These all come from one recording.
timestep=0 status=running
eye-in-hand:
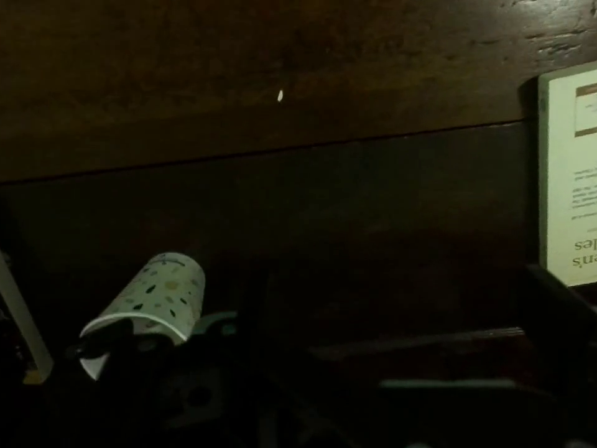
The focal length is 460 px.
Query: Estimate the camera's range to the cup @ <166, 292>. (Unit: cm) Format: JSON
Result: {"estimate_cm": 37.5}
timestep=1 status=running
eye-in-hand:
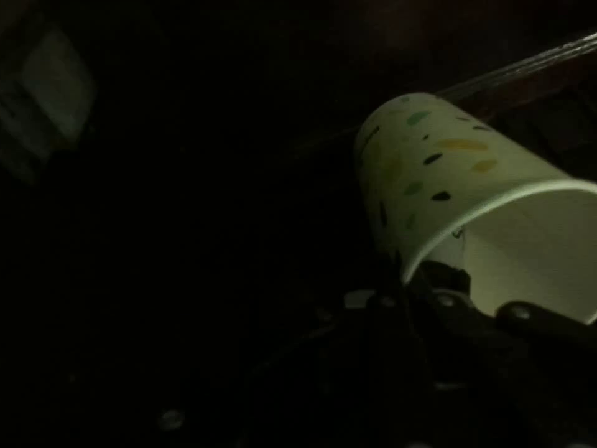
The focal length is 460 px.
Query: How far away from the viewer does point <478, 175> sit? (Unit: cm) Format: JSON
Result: {"estimate_cm": 14.2}
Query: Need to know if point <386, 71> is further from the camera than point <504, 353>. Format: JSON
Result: {"estimate": true}
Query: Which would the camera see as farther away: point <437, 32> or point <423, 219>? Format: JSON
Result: {"estimate": "point <437, 32>"}
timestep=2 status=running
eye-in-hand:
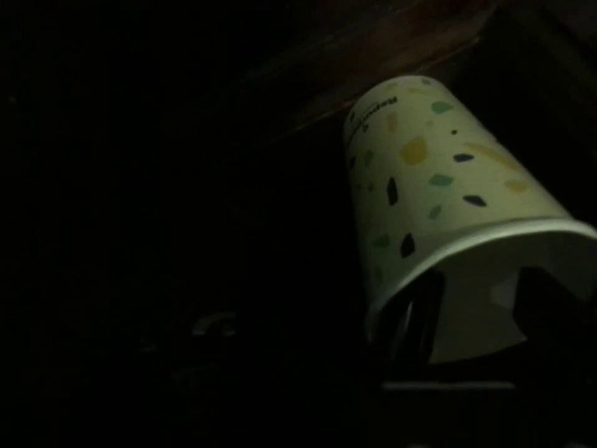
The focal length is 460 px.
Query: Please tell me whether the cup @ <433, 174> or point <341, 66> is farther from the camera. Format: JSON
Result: {"estimate": "point <341, 66>"}
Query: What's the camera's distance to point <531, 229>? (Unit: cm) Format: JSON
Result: {"estimate_cm": 13.7}
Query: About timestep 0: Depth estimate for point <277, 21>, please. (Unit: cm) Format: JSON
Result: {"estimate_cm": 34.8}
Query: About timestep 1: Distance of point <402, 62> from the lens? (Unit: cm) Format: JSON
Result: {"estimate_cm": 23.8}
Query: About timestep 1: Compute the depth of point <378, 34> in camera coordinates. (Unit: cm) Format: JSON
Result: {"estimate_cm": 22.6}
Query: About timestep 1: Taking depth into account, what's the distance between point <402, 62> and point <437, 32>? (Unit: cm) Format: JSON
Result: {"estimate_cm": 2.2}
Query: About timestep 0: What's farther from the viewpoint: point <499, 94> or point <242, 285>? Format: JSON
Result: {"estimate": "point <242, 285>"}
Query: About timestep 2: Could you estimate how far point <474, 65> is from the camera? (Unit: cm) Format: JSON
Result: {"estimate_cm": 21.5}
